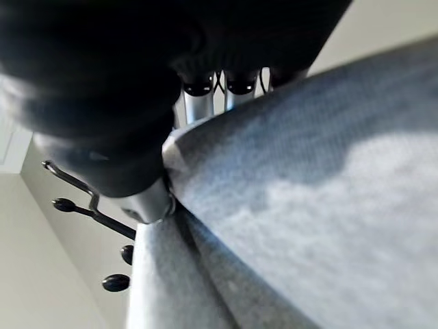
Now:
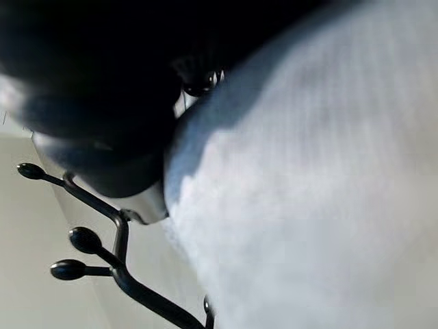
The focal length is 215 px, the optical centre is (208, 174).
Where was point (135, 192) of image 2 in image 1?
on the gripper
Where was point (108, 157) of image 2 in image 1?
on the gripper
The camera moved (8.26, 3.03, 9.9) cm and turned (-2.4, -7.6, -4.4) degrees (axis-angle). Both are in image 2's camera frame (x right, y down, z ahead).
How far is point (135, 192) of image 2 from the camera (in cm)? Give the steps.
Same point in image 1: it moves with the camera, so can't triangulate
Depth by eye ≈ 8.0 cm
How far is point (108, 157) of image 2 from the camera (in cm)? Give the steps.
Same point in image 1: it moves with the camera, so can't triangulate
Depth by eye ≈ 6.4 cm
